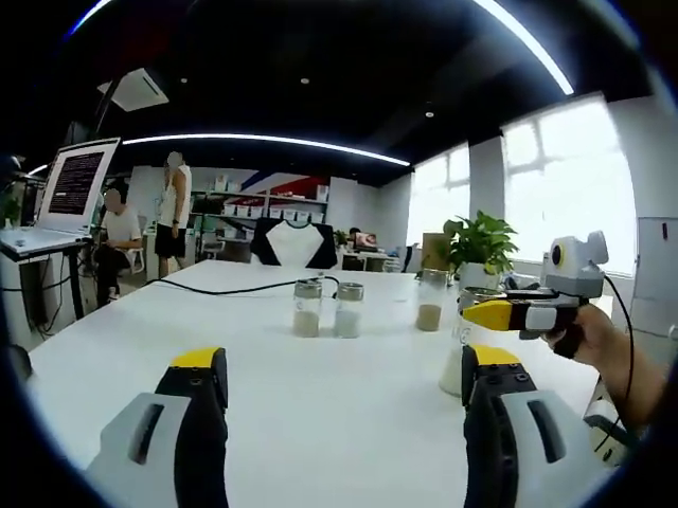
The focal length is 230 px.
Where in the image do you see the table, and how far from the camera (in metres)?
(339,423), 0.154 metres

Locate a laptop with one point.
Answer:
(74, 191)

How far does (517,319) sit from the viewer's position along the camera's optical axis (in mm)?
148

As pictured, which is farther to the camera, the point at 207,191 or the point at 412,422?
the point at 207,191

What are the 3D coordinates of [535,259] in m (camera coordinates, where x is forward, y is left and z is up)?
(1.733, -1.996, -0.088)

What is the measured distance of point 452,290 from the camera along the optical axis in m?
0.882

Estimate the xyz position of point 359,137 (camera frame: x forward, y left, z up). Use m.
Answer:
(3.412, -0.217, 1.929)

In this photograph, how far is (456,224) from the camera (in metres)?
0.928

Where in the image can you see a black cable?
(238, 291)

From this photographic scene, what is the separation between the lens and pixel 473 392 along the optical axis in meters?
0.070

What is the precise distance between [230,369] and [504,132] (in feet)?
10.843

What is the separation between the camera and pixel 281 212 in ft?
15.996

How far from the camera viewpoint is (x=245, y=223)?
4692mm

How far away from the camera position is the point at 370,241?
3.486 m

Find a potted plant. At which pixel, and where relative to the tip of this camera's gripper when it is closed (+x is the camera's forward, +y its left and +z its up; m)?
[482, 241], offset (0.686, -0.570, 0.091)

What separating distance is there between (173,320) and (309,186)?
5.135 metres

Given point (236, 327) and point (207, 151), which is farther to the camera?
point (207, 151)

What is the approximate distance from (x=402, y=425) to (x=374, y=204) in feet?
18.178

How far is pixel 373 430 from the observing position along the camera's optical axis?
0.481 ft

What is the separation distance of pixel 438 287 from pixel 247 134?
3.911 m
